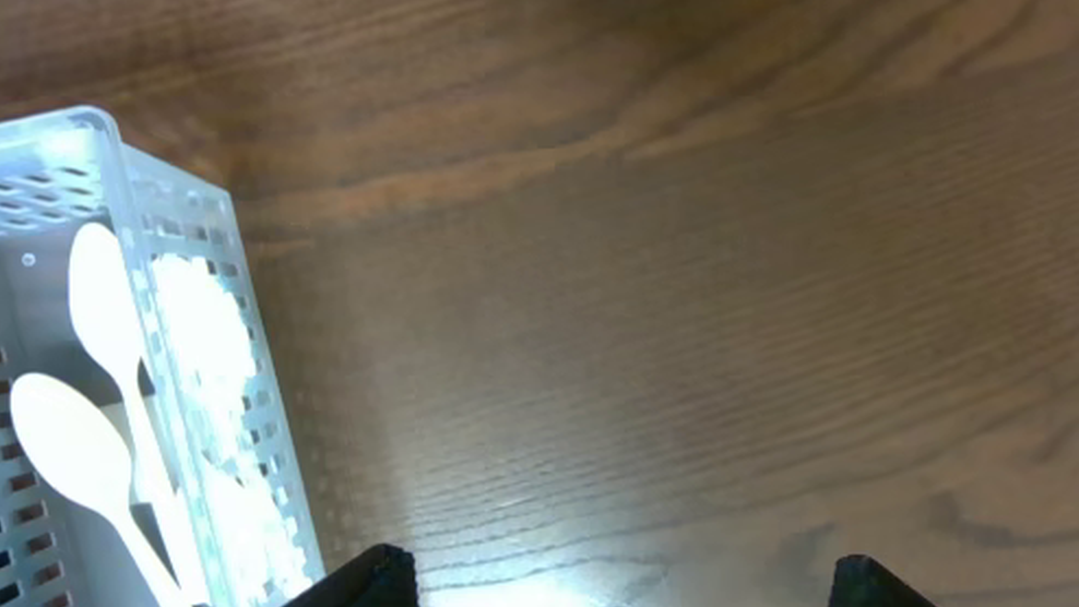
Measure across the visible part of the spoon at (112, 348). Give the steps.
Actual size ≈ 13.9 cm
Edge pixels: (81, 228), (164, 543)
Apparent size = √((164 - 81)² + (543 - 228)²) = 326 px
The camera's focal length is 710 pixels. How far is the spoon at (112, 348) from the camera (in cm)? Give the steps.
Depth = focal length · actual size / apparent size = 710 · 13.9 / 326 = 30.3 cm
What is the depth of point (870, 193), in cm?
31.4
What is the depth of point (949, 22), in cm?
31.0
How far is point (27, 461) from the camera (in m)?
0.296
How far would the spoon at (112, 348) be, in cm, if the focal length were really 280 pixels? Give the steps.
Depth = focal length · actual size / apparent size = 280 · 13.9 / 326 = 11.9 cm
